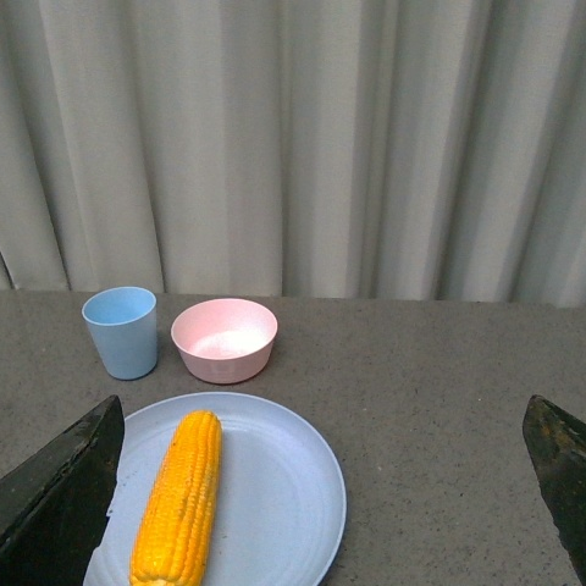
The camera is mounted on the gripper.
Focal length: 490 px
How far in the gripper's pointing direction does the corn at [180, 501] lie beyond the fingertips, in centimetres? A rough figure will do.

Something like 15 centimetres.

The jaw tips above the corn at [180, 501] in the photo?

Yes.

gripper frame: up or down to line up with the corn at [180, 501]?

For pointing at the corn at [180, 501], the required vertical shift in the gripper's own frame is down.

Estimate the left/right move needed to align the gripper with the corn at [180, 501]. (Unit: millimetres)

Roughly 76 millimetres to the left for the corn at [180, 501].

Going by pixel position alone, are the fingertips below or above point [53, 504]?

In the photo, the fingertips are above point [53, 504].

